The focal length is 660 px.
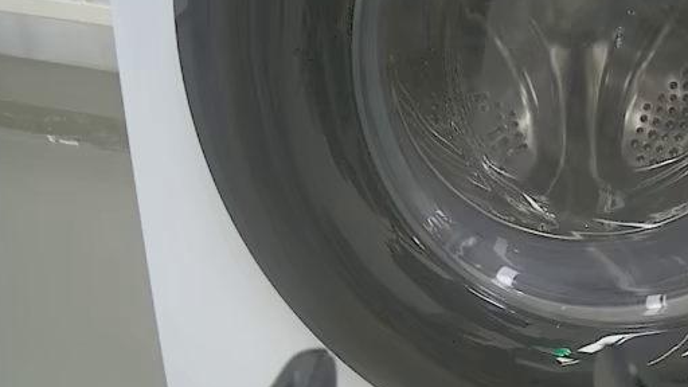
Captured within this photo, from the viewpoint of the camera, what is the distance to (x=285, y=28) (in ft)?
1.343

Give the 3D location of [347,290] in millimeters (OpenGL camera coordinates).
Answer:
(3, -67, -451)

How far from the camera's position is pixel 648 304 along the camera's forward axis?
424 mm

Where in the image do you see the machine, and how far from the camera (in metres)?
[169, 195], 0.498 metres

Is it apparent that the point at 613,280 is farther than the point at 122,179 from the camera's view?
No

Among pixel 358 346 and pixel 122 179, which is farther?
pixel 122 179

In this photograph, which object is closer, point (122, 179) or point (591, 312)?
point (591, 312)

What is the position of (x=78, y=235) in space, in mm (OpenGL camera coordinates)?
(-425, -76, -1156)

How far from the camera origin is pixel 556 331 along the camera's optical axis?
432 mm

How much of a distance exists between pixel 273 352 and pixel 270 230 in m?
0.134

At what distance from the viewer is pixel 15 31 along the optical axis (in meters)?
1.573

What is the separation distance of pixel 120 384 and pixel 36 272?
311 millimetres

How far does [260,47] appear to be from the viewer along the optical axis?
41.1 centimetres

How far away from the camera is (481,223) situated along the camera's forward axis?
46.6 cm

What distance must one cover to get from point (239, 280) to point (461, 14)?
249 millimetres

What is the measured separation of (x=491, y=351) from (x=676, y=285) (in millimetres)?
139

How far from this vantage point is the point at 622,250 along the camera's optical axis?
0.445 metres

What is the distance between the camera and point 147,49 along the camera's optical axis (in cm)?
46.0
